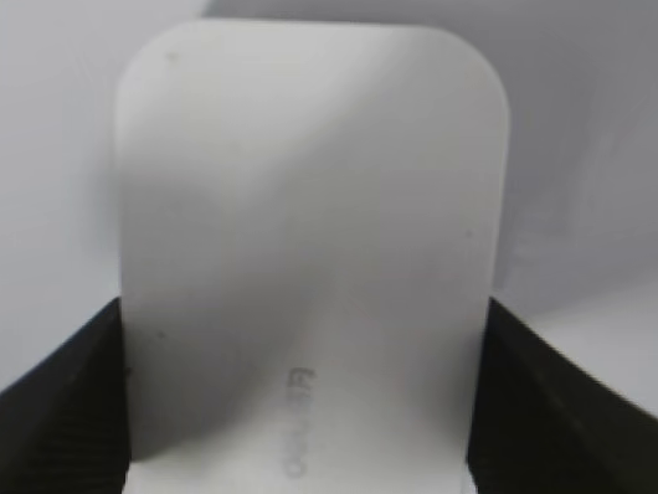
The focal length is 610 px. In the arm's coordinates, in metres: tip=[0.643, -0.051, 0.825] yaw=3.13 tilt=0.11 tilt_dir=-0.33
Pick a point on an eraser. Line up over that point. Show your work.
Eraser: at (308, 241)
Where the gripper would land: (297, 333)
Offset right in the image ≈ 0.003 m
Offset up in the image ≈ 0.027 m
Image right, in the arm's axes = (cos(yaw), sin(yaw)) = (cos(3.13), sin(3.13)) = (-1.000, 0.012)
Image up, in the arm's axes = (-sin(yaw), cos(yaw)) = (-0.012, -1.000)
Move = offset right × image right + offset up × image up = 0.003 × (-1.000, 0.012) + 0.027 × (-0.012, -1.000) = (-0.003, -0.027) m
New position = tip + move = (0.643, -0.051) + (-0.003, -0.027) = (0.640, -0.078) m
Length of the move = √((-0.003)² + (-0.027)²) = 0.027 m
Lined up to begin with (within 0.02 m)? 0.027 ≥ 0.02, so no
